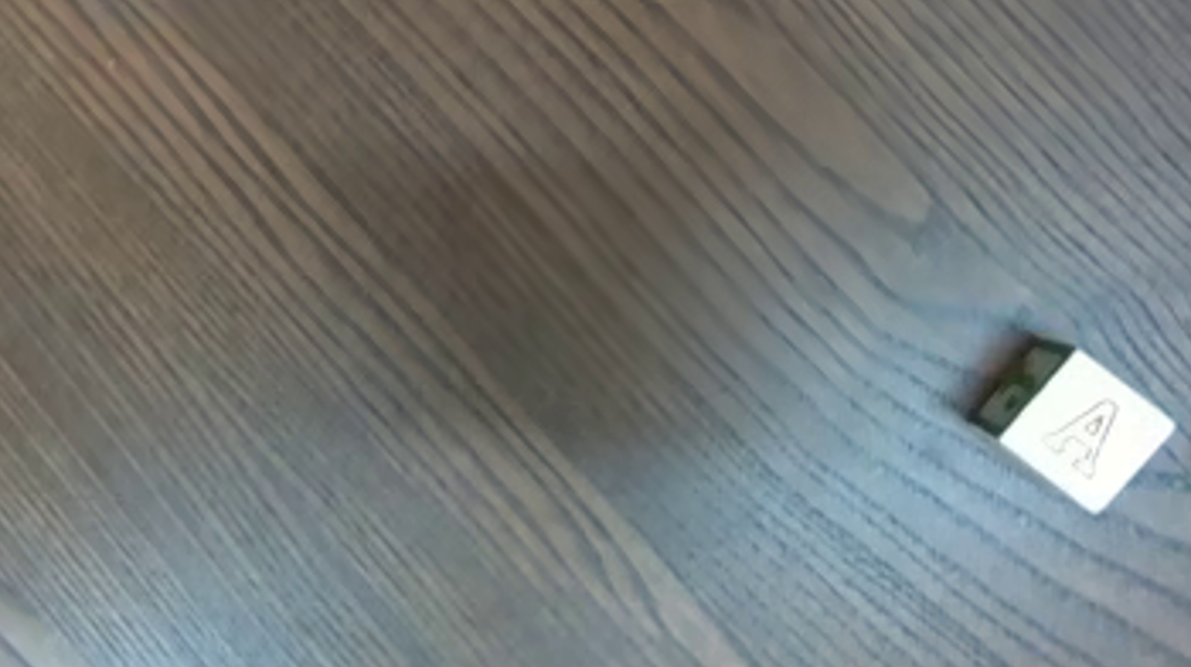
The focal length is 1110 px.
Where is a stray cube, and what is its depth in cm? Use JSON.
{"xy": [1063, 413], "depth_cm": 27.1}
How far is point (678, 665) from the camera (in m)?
0.323
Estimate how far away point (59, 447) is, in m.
0.347
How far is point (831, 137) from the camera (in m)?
0.305
